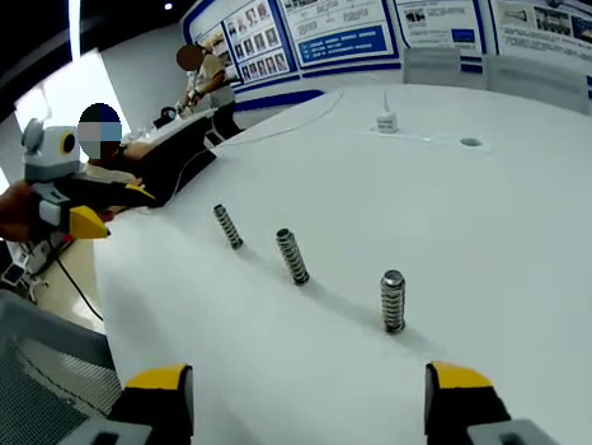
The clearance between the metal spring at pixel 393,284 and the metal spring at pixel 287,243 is 0.09m.
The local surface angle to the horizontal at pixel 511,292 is 0°.
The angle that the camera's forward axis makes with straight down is 56°.
